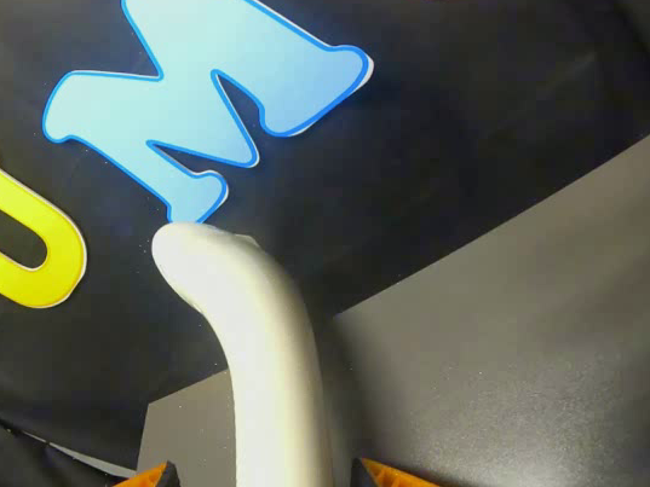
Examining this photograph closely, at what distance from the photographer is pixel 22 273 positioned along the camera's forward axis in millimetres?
546

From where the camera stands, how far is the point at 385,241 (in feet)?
1.837

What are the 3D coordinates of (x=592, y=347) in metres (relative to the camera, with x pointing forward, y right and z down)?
(0.128, 0.110, 0.041)

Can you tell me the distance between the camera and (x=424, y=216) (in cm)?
54.3

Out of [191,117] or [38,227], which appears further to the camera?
[38,227]

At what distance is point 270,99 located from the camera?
0.438 meters

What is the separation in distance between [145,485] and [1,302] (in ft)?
2.368

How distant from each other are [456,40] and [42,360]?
98.7cm

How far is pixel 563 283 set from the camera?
0.156 meters

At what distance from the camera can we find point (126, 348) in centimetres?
65.4

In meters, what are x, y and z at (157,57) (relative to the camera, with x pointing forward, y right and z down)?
(0.392, -0.180, -0.262)

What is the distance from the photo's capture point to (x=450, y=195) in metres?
0.528

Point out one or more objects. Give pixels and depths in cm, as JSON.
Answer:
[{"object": "grey tabletop", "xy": [561, 332], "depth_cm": 14.2}, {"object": "black cloth wall", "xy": [464, 115], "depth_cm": 47.0}, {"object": "silvery-white garment steamer", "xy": [270, 417], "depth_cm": 12.6}]

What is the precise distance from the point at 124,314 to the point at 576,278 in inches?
25.96

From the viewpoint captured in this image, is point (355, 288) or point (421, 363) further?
point (355, 288)

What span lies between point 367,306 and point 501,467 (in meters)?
0.132

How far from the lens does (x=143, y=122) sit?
0.438 m

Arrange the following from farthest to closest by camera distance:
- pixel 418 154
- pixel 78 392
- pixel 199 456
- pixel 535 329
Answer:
pixel 78 392 > pixel 418 154 > pixel 199 456 > pixel 535 329
